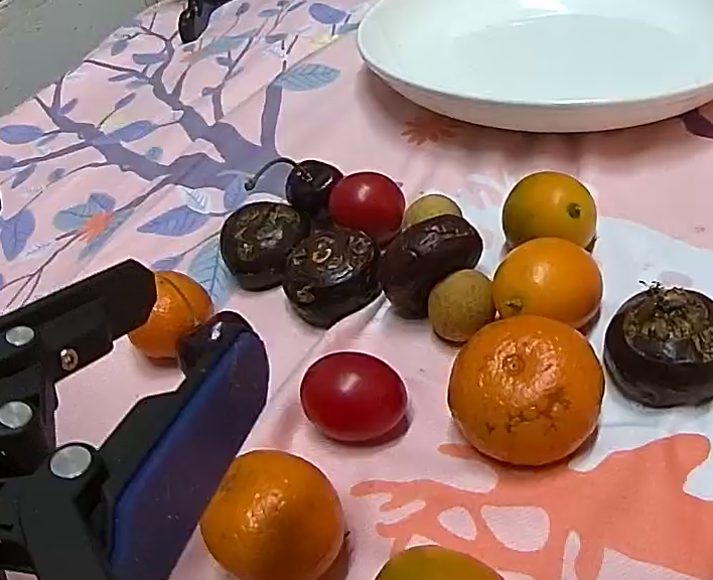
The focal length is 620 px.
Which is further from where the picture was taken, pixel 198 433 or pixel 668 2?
pixel 668 2

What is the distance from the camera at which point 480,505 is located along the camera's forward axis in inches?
6.84

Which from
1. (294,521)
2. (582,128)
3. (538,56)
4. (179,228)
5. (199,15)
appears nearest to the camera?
(294,521)

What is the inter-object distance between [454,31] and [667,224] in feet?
0.78

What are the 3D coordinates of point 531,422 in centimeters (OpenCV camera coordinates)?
(4.5, 3.7, 16.2)

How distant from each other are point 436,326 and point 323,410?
0.05m

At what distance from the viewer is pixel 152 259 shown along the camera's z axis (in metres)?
0.30

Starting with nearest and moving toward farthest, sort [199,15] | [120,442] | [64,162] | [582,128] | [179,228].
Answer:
[120,442] < [582,128] < [179,228] < [64,162] < [199,15]

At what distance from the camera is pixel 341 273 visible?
235mm

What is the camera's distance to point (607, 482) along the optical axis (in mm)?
166

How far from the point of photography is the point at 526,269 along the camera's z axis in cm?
19.6

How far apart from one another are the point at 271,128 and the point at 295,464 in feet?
0.80

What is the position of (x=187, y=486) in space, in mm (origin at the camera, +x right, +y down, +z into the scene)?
(-28, 32, 93)

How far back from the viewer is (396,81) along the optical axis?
0.996ft

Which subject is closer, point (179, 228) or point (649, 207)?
point (649, 207)

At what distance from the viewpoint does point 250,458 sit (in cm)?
17.1

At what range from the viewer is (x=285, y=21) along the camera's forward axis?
1.631ft

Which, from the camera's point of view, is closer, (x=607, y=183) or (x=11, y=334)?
(x=11, y=334)

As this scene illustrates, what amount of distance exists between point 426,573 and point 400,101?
284 millimetres

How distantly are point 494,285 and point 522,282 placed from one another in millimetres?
11

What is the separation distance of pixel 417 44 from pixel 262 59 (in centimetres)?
12.8

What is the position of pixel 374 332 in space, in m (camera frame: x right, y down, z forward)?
(0.006, 0.016, 0.235)

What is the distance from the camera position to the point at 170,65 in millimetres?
501
